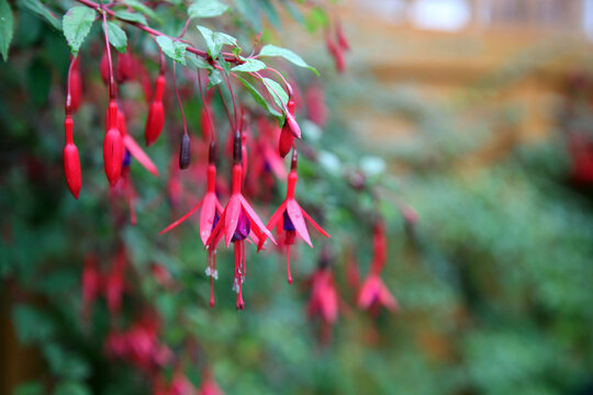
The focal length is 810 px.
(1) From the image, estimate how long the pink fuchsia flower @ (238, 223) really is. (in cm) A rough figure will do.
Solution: Estimated 6 centimeters.
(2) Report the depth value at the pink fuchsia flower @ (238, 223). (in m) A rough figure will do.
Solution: About 0.25 meters.
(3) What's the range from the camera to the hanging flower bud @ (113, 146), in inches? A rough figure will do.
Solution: Somewhere near 10 inches.
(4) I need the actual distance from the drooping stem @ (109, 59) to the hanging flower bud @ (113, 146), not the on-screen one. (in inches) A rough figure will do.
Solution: Close to 1 inch.
